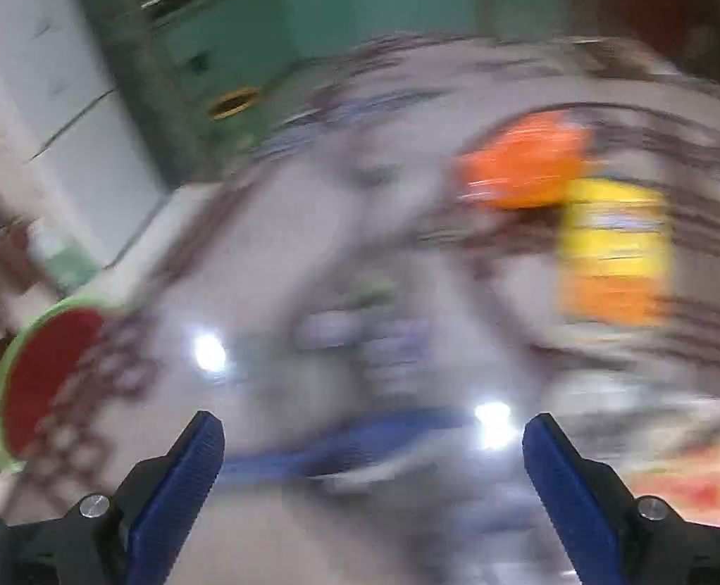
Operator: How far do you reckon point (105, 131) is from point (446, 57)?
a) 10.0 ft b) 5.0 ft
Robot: b
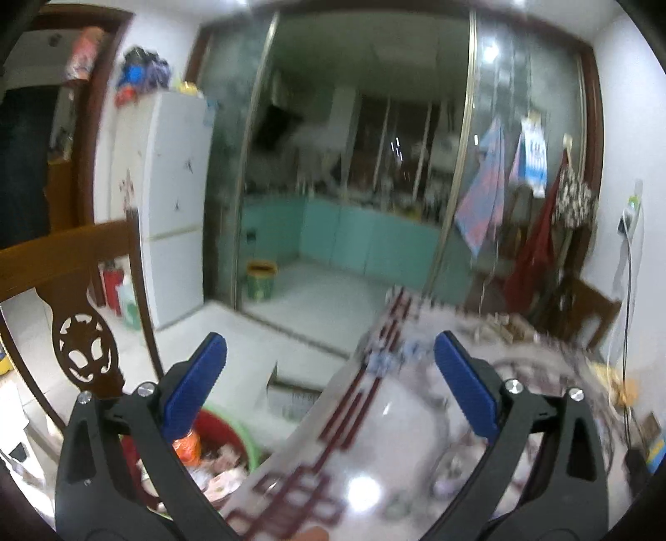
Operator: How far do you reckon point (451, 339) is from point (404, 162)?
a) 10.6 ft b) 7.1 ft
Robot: a
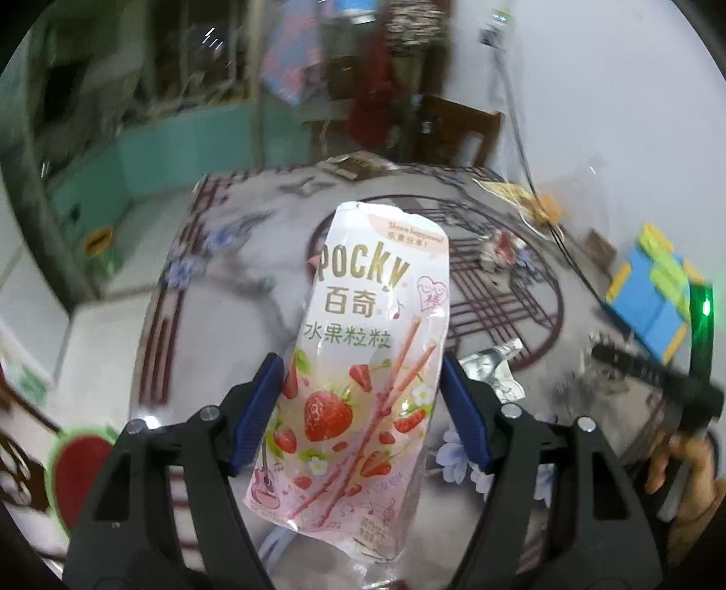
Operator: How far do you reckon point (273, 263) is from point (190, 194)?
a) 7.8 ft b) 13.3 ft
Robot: a
